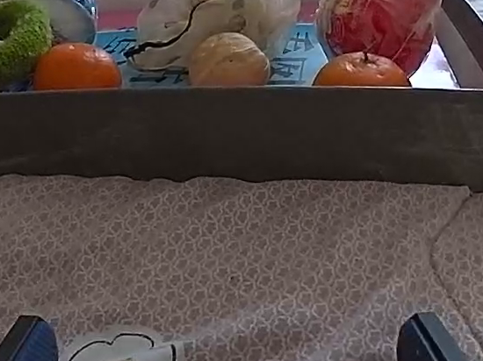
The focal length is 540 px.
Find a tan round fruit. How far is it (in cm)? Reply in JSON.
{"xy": [230, 60], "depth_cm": 22.2}
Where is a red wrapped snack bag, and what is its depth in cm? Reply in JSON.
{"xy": [379, 20], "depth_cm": 20.9}
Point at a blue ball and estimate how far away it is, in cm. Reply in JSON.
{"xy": [66, 7], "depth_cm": 26.9}
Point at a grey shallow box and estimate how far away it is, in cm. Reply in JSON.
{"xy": [184, 138], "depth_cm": 19.1}
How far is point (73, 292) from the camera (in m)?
0.16
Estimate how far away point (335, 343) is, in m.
0.13
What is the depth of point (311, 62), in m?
0.28
